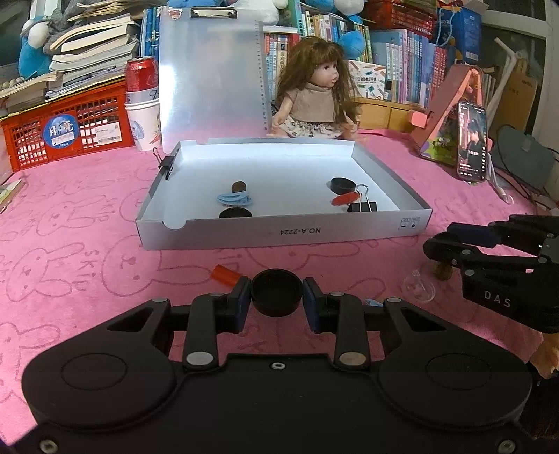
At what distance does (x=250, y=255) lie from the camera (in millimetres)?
231

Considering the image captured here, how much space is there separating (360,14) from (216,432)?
869 millimetres

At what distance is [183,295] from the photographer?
18.9cm

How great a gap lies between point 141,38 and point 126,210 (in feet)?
1.272

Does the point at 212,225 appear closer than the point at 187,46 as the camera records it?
Yes

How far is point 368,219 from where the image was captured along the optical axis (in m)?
0.241

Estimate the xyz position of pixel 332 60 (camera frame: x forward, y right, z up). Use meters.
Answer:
(0.441, 0.108, 0.315)

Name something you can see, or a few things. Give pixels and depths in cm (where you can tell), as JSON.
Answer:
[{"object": "clear suction cup", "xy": [418, 289]}, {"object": "upright clipboard", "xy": [212, 77], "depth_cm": 45.5}, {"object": "white tray", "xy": [287, 232], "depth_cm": 23.4}, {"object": "doll", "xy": [316, 101], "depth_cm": 49.8}, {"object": "black round cap", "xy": [276, 292], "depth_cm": 15.9}, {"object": "blue clip", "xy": [233, 199], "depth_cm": 28.6}]

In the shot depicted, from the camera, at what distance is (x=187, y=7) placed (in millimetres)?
389

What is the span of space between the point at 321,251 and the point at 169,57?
459mm

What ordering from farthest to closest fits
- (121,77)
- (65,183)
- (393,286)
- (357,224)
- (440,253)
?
(121,77) → (65,183) → (357,224) → (393,286) → (440,253)

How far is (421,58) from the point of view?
0.587 m

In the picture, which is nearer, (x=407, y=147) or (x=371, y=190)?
(x=371, y=190)

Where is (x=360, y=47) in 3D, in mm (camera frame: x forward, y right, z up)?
(515, 203, 424)

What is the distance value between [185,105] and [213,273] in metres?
0.378

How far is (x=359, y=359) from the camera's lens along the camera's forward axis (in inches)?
2.31

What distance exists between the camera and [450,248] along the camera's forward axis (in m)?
0.176

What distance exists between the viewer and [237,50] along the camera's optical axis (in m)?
0.457
